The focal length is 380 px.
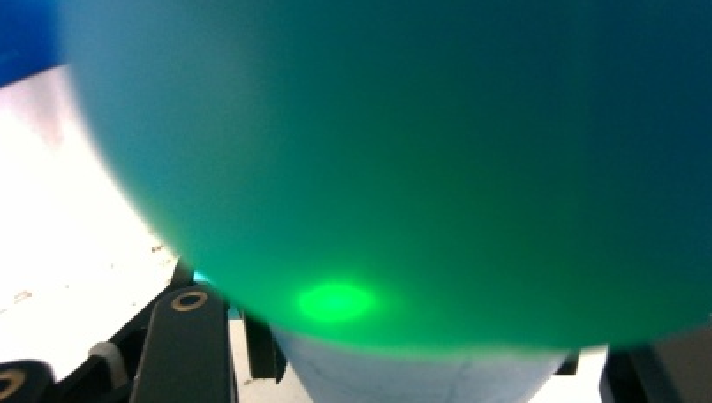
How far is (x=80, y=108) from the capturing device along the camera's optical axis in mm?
264

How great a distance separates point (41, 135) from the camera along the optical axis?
0.824 feet

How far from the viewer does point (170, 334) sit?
0.205 ft

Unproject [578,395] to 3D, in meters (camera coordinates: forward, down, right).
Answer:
(0.146, 0.075, 0.086)

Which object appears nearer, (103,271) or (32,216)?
(103,271)

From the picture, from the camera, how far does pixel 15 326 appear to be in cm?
17.5

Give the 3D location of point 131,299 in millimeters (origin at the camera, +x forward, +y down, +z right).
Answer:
(180, 46, -106)

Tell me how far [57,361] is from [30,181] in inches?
4.80

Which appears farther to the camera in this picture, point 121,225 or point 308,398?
point 121,225

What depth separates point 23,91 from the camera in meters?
0.280

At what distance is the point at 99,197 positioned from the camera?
0.713 feet

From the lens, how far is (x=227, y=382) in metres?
0.053

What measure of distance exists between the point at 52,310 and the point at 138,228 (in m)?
0.052

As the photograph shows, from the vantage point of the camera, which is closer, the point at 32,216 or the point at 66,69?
the point at 32,216

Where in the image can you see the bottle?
[409, 170]

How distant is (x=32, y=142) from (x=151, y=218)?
4.63 inches

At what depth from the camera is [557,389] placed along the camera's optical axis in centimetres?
14.8
